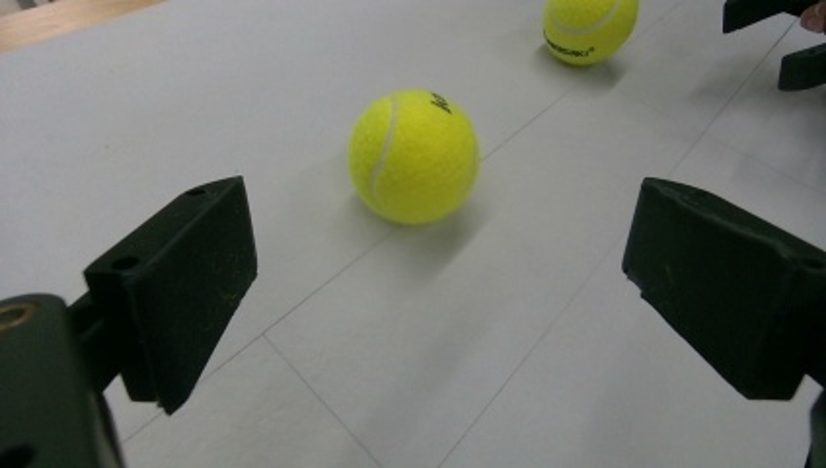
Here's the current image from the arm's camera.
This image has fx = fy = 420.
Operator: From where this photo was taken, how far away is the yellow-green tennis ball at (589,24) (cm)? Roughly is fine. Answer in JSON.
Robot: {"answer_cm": 30}
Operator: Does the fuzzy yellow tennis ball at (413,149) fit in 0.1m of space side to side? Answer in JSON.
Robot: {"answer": true}
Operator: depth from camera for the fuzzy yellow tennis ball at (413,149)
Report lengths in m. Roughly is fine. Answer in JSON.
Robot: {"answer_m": 0.18}
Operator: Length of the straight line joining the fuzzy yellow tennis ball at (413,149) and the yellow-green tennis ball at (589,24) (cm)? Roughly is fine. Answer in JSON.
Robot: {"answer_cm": 20}
